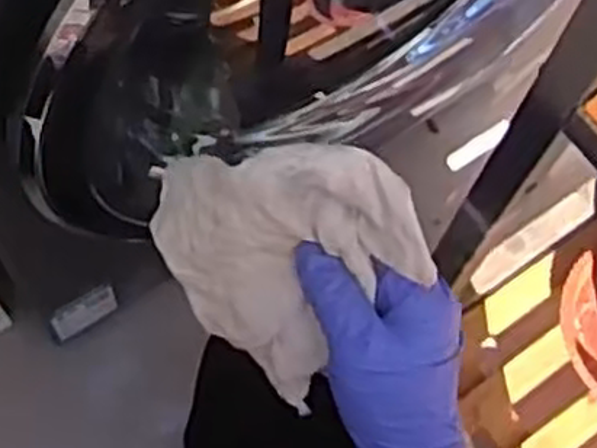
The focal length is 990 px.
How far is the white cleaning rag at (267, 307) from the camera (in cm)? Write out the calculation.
Edges: (160, 182), (329, 357)
Actual size ≈ 12.3 cm
Apparent size = √((329 − 160)² + (357 − 182)²) = 243 px
Depth = focal length × actual size ÷ apparent size = 990 × 12.3 ÷ 243 = 50.1 cm
